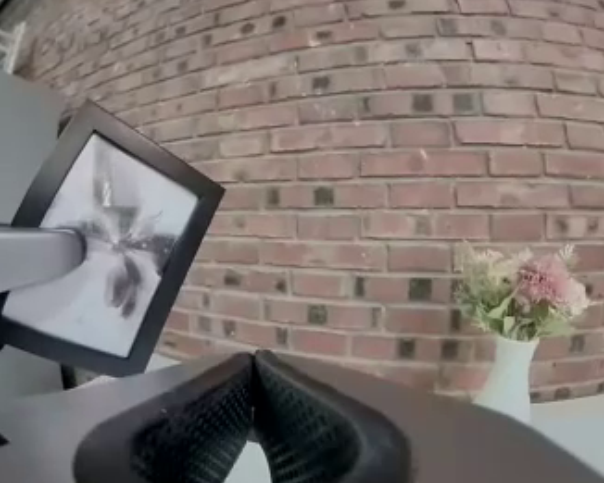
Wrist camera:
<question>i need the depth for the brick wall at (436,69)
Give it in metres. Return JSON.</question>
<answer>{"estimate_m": 0.50}</answer>
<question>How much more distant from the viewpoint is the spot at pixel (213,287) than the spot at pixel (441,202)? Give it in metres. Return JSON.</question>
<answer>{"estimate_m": 0.11}</answer>
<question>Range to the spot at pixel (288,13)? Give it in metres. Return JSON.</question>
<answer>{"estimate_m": 0.55}</answer>
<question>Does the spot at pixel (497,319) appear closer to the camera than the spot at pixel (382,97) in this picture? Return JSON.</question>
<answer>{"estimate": true}</answer>
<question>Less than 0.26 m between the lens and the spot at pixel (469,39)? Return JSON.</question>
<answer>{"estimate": false}</answer>
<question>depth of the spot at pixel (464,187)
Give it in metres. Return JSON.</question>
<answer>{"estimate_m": 0.50}</answer>
